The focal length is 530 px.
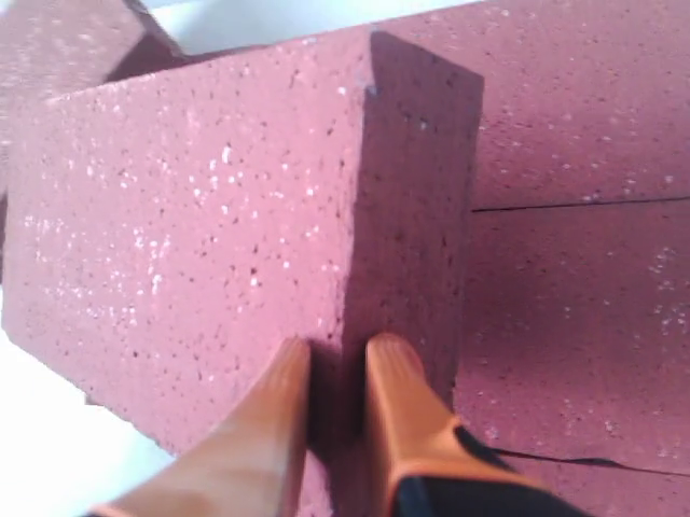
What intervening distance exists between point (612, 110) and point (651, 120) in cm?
1.7

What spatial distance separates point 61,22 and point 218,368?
294 mm

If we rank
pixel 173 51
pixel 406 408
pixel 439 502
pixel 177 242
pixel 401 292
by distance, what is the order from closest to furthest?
pixel 439 502
pixel 406 408
pixel 401 292
pixel 177 242
pixel 173 51

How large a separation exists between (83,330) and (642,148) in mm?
248

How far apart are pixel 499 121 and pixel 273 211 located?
185 millimetres

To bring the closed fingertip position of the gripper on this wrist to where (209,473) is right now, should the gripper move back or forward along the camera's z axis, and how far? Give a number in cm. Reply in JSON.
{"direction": "back", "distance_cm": 5.3}

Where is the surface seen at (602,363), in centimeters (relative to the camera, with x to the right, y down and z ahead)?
(11.5, 5.7, 23.9)

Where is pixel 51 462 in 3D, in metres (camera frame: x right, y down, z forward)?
(-0.223, 0.173, 0.409)

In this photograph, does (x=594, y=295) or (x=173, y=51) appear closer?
(x=594, y=295)

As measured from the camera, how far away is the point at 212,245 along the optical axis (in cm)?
14.1

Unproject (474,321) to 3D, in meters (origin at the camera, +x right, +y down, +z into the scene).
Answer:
(0.065, 0.042, 0.263)

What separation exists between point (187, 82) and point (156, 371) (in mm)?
84

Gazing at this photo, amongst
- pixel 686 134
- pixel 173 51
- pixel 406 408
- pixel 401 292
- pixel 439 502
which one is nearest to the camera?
pixel 439 502

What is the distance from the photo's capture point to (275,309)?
0.406 feet

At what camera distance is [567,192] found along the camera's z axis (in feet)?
0.839

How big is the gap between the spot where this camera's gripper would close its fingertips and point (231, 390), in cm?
3.2

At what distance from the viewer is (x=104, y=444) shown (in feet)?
1.290

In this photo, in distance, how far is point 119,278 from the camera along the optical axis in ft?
0.572

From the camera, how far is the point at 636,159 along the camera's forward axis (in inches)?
9.71

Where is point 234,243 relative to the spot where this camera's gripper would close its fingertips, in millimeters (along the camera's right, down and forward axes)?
(-27, -30, 15)

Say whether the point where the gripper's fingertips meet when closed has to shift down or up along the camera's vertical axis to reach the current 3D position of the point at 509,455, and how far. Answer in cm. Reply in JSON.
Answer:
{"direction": "down", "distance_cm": 7.0}

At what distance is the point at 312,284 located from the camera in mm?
116

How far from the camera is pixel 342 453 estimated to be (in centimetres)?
11.0

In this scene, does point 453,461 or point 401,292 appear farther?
point 401,292

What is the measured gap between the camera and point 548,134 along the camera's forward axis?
0.865 ft

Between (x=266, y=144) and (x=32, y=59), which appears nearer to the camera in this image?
(x=266, y=144)

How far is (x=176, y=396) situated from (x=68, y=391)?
0.320 meters
